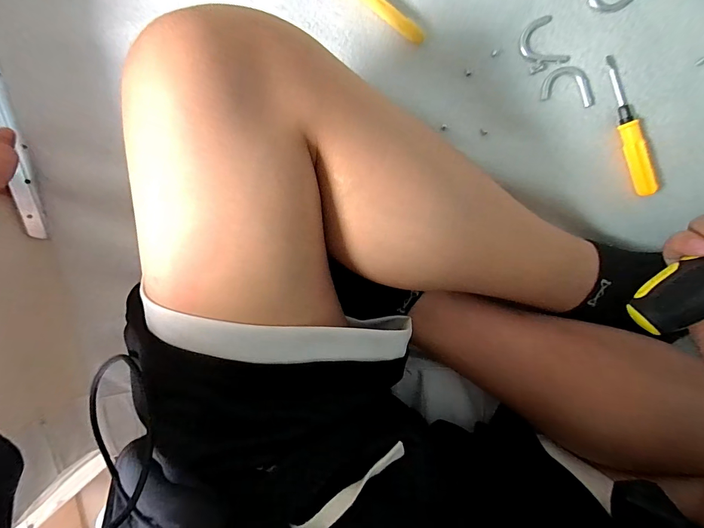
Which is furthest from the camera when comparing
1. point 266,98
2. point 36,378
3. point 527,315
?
point 36,378

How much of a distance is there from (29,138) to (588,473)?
63.9 cm

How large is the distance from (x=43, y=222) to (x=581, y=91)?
0.58 metres

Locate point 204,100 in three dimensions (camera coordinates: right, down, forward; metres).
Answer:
(-0.073, -0.081, 0.172)

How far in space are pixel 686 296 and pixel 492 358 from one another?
0.465 feet

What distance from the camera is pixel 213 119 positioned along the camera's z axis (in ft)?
0.58

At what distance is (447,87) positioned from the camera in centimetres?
33.5

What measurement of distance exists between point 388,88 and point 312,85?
16.5 cm

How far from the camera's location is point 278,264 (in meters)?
0.22

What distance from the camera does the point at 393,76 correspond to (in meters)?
0.34

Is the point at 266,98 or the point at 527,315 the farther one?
the point at 527,315

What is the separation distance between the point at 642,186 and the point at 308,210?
1.026 feet

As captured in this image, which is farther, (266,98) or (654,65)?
(654,65)

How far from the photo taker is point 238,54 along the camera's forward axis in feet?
0.58

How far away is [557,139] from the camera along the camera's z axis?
336 mm

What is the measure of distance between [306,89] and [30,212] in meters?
0.38

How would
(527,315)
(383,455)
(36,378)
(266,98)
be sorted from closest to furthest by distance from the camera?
(266,98) < (383,455) < (527,315) < (36,378)

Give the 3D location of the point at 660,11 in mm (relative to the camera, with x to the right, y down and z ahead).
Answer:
(274, -224, 310)

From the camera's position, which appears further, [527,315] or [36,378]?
[36,378]

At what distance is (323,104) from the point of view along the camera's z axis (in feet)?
0.67

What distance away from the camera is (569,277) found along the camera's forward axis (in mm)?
292

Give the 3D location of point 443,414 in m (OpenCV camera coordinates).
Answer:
(0.098, 0.161, 0.372)

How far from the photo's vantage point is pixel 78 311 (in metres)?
0.43
